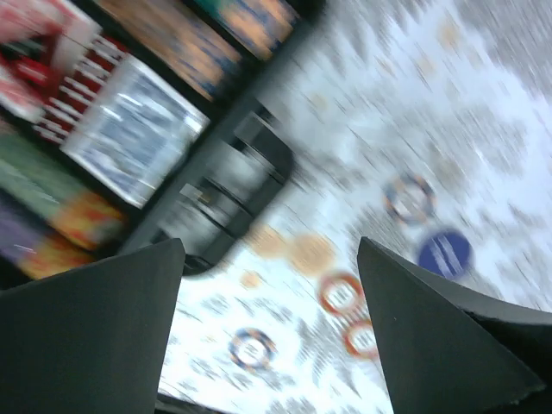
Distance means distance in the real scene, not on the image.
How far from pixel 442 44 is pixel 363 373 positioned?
0.954ft

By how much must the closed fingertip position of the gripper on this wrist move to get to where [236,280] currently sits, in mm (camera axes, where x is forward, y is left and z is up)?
(151, 31, -47)

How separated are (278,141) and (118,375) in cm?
18.8

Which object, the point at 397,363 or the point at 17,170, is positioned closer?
the point at 397,363

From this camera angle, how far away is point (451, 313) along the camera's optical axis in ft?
0.241

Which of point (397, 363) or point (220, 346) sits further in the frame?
point (220, 346)

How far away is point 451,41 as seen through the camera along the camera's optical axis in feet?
0.844

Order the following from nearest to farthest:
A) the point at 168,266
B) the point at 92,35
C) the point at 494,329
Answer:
the point at 494,329 < the point at 168,266 < the point at 92,35

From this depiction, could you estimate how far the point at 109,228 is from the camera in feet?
0.849

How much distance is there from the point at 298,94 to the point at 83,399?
24.2 centimetres

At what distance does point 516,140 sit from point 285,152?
0.618ft

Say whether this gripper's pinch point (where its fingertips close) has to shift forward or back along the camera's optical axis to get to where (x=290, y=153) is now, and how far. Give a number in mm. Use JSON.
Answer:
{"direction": "forward", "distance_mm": 105}

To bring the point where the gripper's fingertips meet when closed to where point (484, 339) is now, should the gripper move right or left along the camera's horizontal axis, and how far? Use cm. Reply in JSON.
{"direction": "right", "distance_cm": 4.1}

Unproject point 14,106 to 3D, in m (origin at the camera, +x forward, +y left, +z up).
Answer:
(0.250, 0.194, 0.076)

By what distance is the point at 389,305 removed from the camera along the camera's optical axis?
111 millimetres

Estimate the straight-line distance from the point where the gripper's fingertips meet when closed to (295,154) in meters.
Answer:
0.143

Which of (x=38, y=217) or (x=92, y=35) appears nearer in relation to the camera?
(x=92, y=35)

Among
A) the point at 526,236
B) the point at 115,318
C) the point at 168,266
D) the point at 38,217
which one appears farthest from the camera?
the point at 526,236

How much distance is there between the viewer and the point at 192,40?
21.8 cm

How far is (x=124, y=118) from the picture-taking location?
248mm

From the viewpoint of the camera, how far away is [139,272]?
103 millimetres

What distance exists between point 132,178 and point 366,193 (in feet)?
0.613

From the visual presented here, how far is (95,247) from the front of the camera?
262mm

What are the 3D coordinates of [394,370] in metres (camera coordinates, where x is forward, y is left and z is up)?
(0.107, -0.038, -0.052)

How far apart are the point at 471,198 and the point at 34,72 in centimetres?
35.4

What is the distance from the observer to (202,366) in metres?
0.319

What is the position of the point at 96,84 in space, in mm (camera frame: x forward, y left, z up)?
(246, 131, 90)
